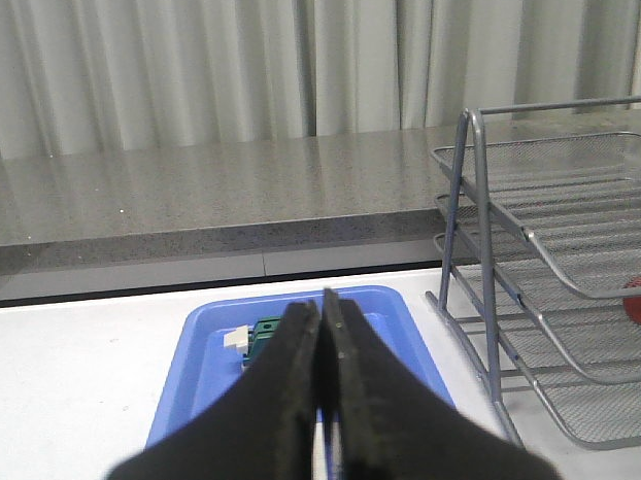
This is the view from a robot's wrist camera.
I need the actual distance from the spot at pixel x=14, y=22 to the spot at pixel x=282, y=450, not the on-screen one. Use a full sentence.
As the crow flies, the spot at pixel x=14, y=22 to the spot at pixel x=282, y=450 is 1327 mm.
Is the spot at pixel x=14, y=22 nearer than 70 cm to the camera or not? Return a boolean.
False
